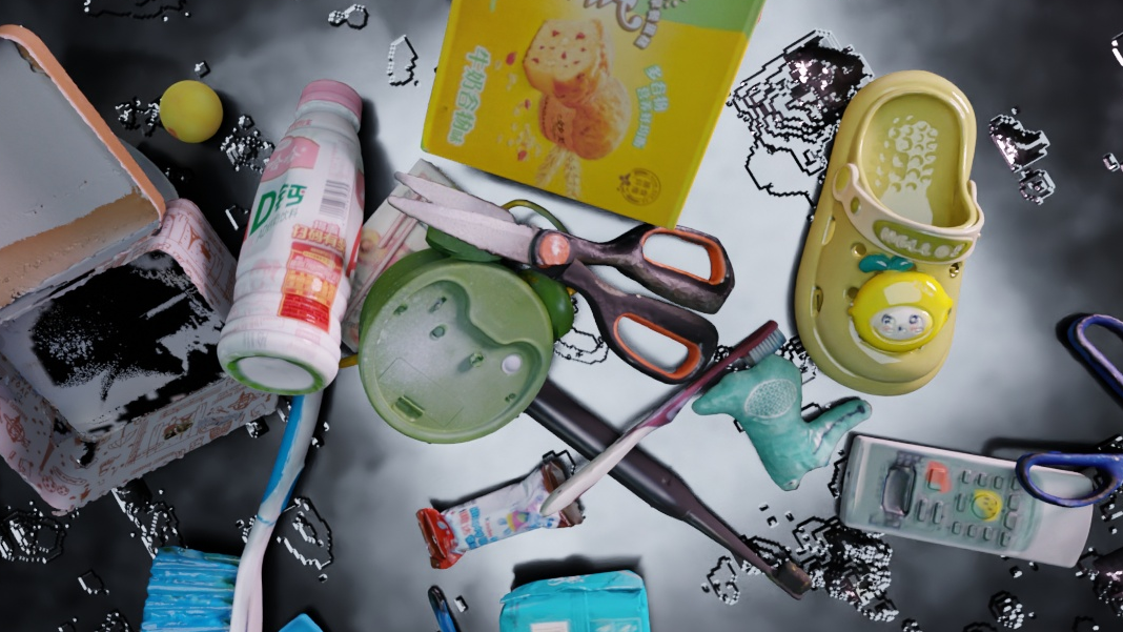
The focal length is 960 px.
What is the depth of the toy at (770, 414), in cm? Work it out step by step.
Opposite edges: (725, 374), (828, 464)
True span parallel to the image plane ~ 8.2 cm
Apparent span = sqrt((828 - 725)**2 + (464 - 374)**2) = 137 px
Depth = focal length * true span / apparent span = 960 * 8.2 / 137 = 57.5 cm
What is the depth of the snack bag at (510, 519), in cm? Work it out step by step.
Opposite edges: (419, 526), (569, 475)
True span parallel to the image plane ~ 10.2 cm
Apparent span = sqrt((569 - 419)**2 + (526 - 475)**2) = 158 px
Depth = focal length * true span / apparent span = 960 * 10.2 / 158 = 62.0 cm
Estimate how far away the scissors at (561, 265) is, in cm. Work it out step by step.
Opposite edges: (387, 200), (719, 309)
True span parallel to the image plane ~ 19.9 cm
Apparent span = sqrt((719 - 387)**2 + (309 - 200)**2) = 349 px
Depth = focal length * true span / apparent span = 960 * 19.9 / 349 = 54.7 cm
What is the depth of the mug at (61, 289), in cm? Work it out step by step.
Opposite edges: (124, 139), (1, 323)
True span parallel to the image plane ~ 14.6 cm
Apparent span = sqrt((124 - 1)**2 + (323 - 139)**2) = 221 px
Depth = focal length * true span / apparent span = 960 * 14.6 / 221 = 63.4 cm
